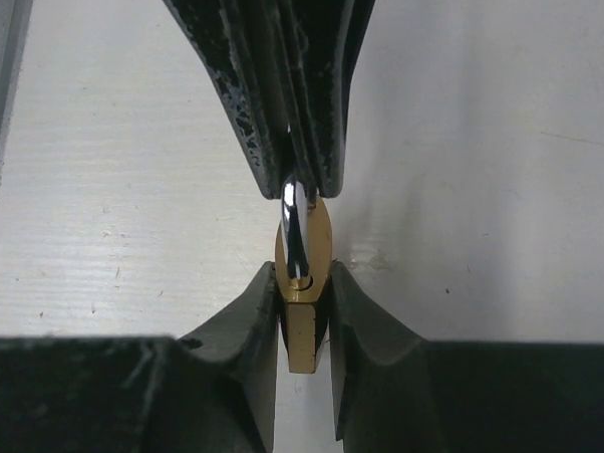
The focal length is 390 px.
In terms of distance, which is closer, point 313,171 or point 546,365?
point 546,365

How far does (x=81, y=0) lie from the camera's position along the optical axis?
214 mm

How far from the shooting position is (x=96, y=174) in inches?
7.71

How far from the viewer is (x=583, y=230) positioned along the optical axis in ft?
0.47

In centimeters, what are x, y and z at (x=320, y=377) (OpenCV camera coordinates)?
(0.8, 6.1, 15.8)

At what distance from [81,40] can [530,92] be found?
0.732 ft

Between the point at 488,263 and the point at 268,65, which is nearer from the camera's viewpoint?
the point at 268,65

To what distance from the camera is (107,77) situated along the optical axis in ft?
0.67

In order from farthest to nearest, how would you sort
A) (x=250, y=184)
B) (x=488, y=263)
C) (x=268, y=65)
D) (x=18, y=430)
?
1. (x=250, y=184)
2. (x=488, y=263)
3. (x=268, y=65)
4. (x=18, y=430)

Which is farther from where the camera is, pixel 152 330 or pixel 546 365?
pixel 152 330

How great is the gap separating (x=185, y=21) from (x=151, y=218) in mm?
138

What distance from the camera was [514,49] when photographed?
16.0 cm

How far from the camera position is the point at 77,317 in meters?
0.19

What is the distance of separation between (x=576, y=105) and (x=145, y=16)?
8.15 inches

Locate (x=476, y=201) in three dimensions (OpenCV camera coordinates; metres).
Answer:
(0.070, -0.010, 0.155)

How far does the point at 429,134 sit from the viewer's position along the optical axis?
0.16 metres

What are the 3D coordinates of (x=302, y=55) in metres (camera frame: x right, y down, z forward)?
(0.000, -0.029, 0.065)

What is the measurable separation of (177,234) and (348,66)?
0.406 ft

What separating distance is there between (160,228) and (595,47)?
0.20m

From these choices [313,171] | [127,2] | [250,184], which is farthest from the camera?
[127,2]

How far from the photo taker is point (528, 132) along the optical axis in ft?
0.51

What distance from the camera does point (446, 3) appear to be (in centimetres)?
16.9

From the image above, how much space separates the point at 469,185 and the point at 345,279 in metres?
0.07
